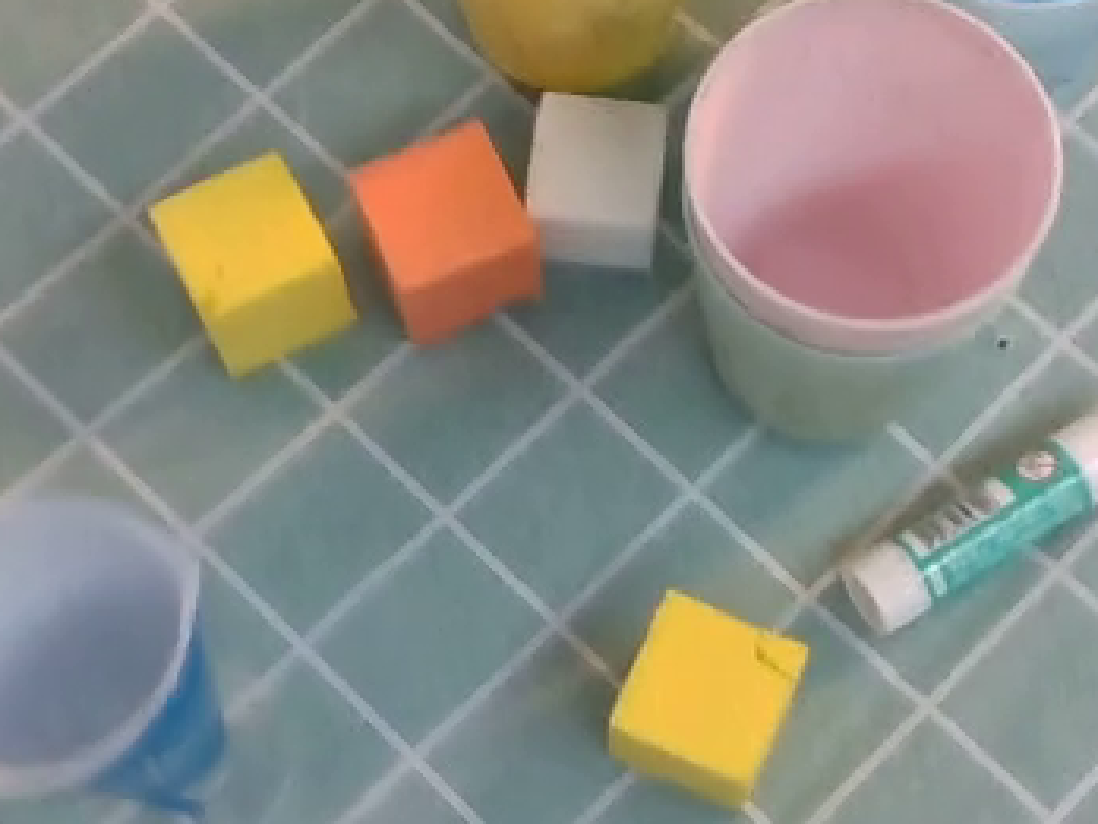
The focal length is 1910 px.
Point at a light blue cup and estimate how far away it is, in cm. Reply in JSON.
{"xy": [39, 651], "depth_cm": 38.2}
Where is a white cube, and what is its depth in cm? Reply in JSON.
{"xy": [601, 149], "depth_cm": 47.6}
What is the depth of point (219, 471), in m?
0.479
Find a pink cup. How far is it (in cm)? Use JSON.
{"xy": [875, 140], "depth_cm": 43.9}
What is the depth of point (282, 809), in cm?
45.4
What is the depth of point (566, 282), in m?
0.497
